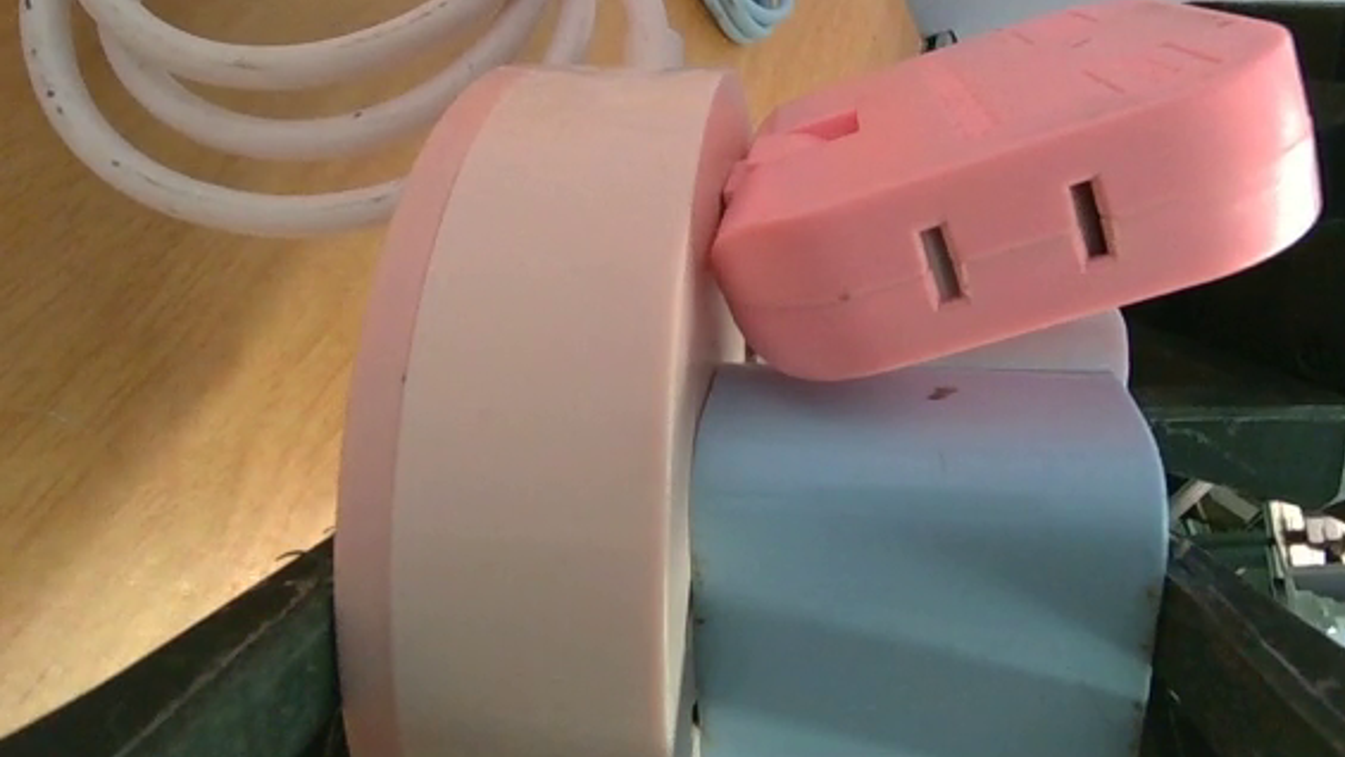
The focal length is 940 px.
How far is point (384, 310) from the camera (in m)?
0.080
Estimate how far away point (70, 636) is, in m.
0.159
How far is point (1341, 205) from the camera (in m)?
0.154
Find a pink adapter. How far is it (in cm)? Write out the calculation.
Location: (1043, 172)
Edge pixels: (712, 267), (1303, 98)
Span in pixels = √((1303 - 712)² + (267 - 98)²) = 615 px
True span ≈ 5.3 cm
Depth = focal length · true span / span in pixels = 940 · 5.3 / 615 = 8.1 cm
